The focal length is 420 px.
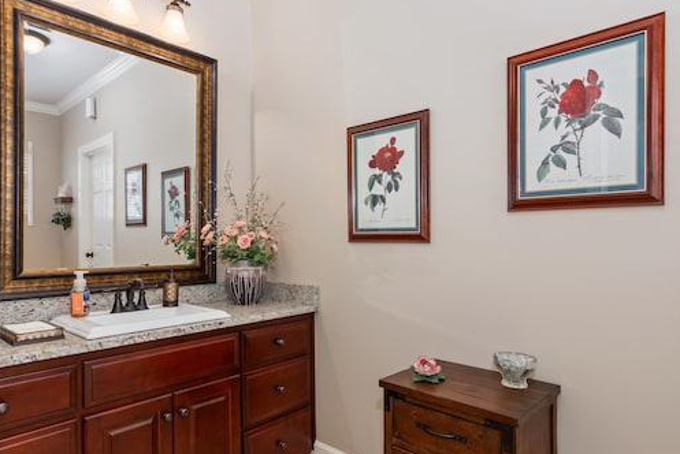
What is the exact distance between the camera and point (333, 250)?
227 cm

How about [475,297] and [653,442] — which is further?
[475,297]

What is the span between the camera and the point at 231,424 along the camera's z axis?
1.90 metres

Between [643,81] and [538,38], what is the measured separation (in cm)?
40

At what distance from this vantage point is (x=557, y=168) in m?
1.53

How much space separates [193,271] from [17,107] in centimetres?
112

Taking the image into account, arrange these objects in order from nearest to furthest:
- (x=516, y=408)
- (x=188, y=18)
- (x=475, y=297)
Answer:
(x=516, y=408), (x=475, y=297), (x=188, y=18)

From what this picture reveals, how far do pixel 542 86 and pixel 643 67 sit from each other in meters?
0.30

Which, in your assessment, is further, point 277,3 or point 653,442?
point 277,3

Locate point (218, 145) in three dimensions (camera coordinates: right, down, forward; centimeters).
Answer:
(-74, -49, 258)

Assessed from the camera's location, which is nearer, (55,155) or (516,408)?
(516,408)

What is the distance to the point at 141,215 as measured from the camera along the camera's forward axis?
2.25 m

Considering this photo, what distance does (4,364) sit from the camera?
1283 millimetres

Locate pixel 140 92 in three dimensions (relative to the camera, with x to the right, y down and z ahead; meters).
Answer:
(-1.06, -0.71, 2.25)

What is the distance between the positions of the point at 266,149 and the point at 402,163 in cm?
105

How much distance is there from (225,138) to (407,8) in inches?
50.4

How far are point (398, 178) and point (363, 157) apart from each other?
0.24 meters

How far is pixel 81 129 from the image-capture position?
206 cm

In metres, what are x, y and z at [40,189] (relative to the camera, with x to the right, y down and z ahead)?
(-1.36, -0.17, 1.90)

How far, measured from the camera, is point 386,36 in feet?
6.80

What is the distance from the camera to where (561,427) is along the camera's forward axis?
150cm

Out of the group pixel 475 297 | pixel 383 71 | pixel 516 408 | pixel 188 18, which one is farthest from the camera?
pixel 188 18

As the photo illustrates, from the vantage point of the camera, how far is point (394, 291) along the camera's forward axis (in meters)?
2.00
